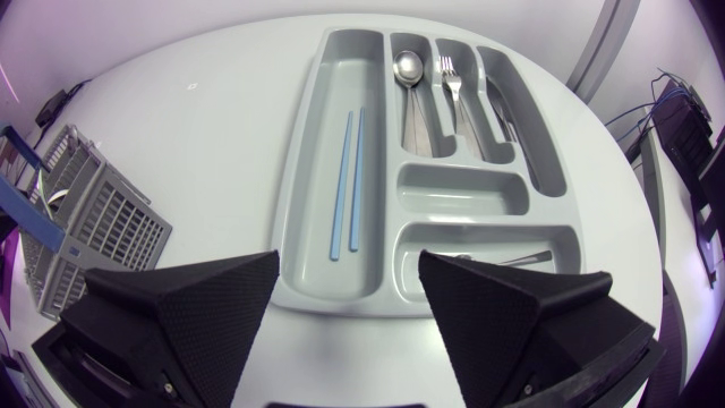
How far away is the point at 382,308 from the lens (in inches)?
6.32

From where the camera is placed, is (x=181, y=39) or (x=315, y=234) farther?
(x=181, y=39)

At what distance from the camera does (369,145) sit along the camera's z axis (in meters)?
0.27

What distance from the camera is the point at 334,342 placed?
0.575 feet

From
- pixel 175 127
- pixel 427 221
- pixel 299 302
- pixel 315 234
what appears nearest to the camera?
pixel 299 302

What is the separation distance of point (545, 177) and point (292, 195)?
268 mm

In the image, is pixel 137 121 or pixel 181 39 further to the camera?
pixel 181 39

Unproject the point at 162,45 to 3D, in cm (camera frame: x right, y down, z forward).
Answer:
(-54.3, -41.6, 49.9)

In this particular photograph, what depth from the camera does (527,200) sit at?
0.636ft

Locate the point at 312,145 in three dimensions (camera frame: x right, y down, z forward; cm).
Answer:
(-3.9, -4.5, 24.9)

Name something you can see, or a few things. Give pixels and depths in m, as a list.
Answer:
- fork (450,78): 0.306 m
- spoon (409,69): 0.321 m

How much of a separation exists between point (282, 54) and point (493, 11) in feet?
1.72

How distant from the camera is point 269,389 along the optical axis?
0.15 metres

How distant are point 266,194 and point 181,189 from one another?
11.1cm

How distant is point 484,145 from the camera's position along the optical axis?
26.9 centimetres

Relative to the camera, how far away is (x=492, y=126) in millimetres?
261

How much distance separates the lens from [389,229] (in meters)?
0.18

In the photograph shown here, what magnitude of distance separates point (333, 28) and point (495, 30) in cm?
48.1
